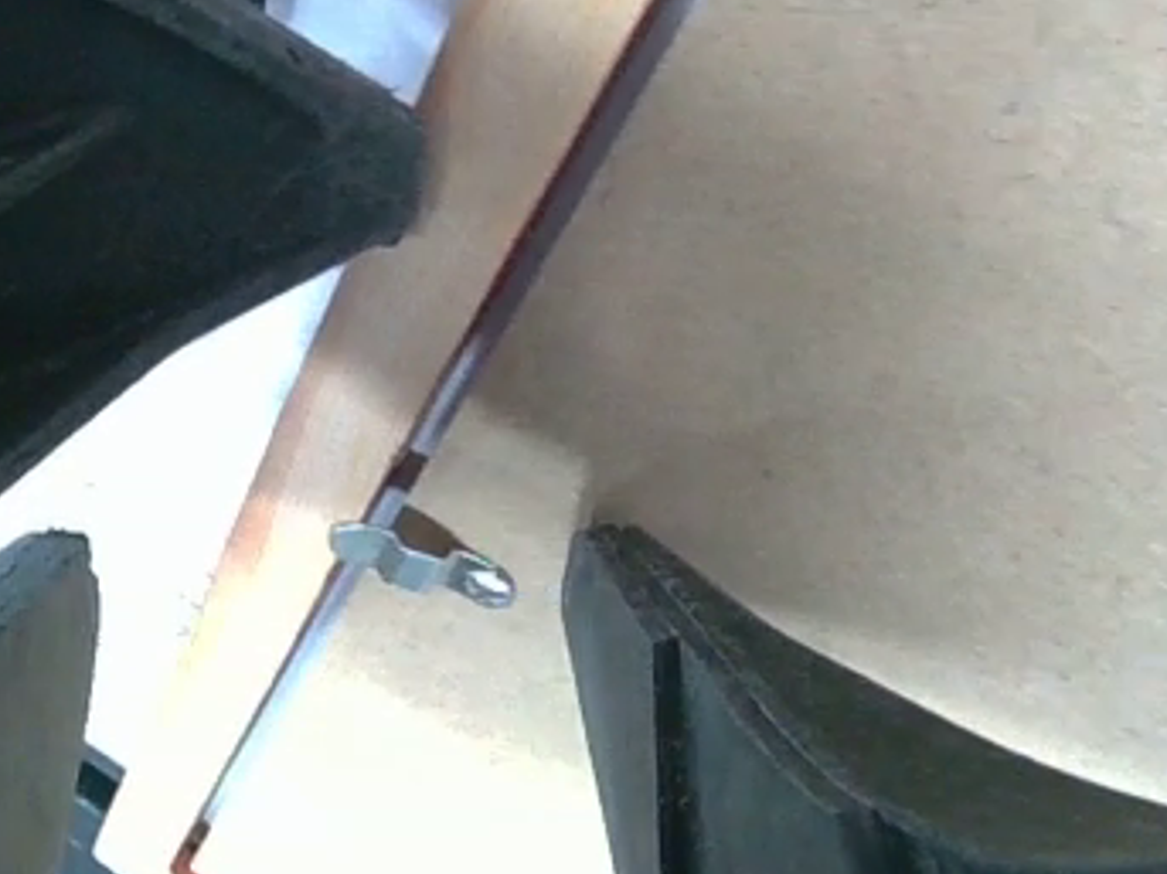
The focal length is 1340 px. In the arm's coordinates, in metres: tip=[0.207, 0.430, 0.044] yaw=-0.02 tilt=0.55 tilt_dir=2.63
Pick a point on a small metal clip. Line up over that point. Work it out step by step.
Small metal clip: pixel (416, 552)
Where the gripper would land: (379, 504)
Offset right in the picture ≈ 0.003 m
Offset up in the picture ≈ -0.010 m
Picture right, in the arm's axes = (cos(yaw), sin(yaw)) = (cos(-0.02), sin(-0.02)) = (1.000, -0.020)
Picture up, in the arm's axes = (-sin(yaw), cos(yaw)) = (0.020, 1.000)
Move = offset right · picture right + offset up · picture up = 0.003 · (1.000, -0.020) + (-0.010) · (0.020, 1.000) = (0.003, -0.010) m
New position = tip + move = (0.207, 0.430) + (0.003, -0.010) = (0.210, 0.420) m
Length of the move = √(0.003² + (-0.010)²) = 0.010 m
Lined up already (within 0.02 m)? 0.010 < 0.02, so yes
